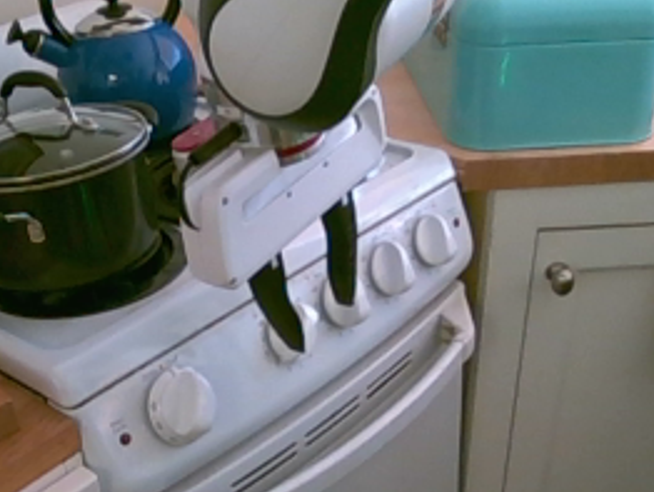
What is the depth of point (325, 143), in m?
0.707
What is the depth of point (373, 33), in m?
0.486
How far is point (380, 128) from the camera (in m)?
0.745
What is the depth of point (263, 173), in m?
0.660
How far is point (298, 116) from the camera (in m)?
0.511
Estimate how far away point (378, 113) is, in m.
0.735
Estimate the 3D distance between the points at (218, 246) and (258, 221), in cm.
4.0
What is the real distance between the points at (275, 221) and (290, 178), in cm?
3.2
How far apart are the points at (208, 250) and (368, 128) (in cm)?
17.5
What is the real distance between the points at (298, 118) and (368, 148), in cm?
24.0
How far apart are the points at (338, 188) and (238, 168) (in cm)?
11.2
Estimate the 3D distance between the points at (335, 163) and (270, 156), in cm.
7.5
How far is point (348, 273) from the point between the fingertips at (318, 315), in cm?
4.1
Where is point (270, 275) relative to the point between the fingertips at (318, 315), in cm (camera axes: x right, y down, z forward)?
-4.0, -2.5, -7.8
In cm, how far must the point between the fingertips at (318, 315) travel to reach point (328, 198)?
10.3
